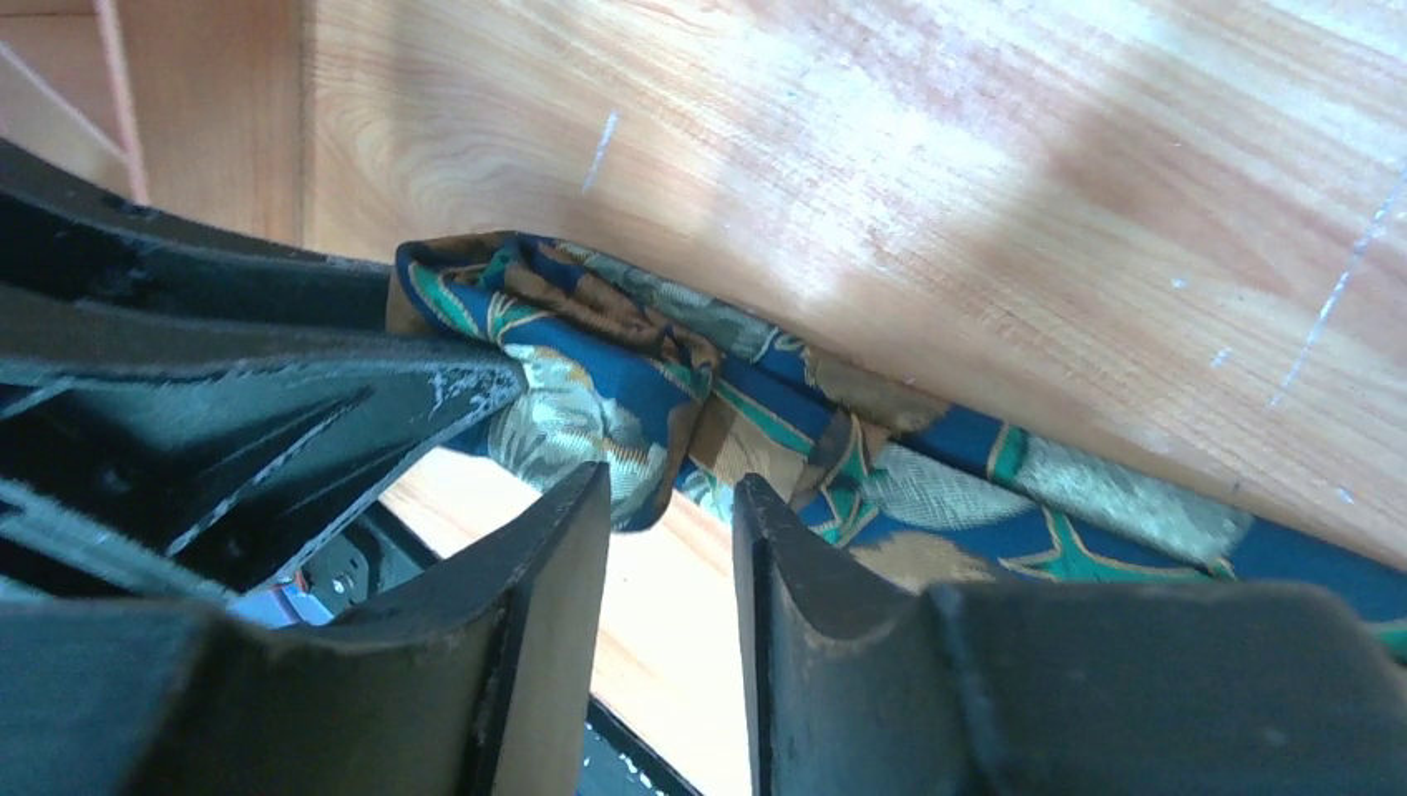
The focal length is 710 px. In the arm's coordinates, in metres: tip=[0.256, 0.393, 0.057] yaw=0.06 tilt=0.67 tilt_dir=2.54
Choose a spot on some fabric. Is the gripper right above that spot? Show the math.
Fabric: at (681, 393)
Spot straight below the gripper: (727, 429)
Gap right in the image ~ -0.006 m
Gap up in the image ~ 0.012 m
Image right, in the arm's axes = (cos(yaw), sin(yaw)) = (cos(0.06), sin(0.06)) = (0.998, 0.060)
Image up, in the arm's axes = (-sin(yaw), cos(yaw)) = (-0.060, 0.998)
Move = gap right * image right + gap up * image up = -0.006 * (0.998, 0.060) + 0.012 * (-0.060, 0.998) = (-0.007, 0.012) m
Goal = tip + move = (0.256, 0.393) + (-0.007, 0.012) = (0.249, 0.405) m
Distance to move = sqrt((-0.007)**2 + 0.012**2) = 0.014 m
Lined up (within 0.02 m)? 0.014 < 0.02, so yes
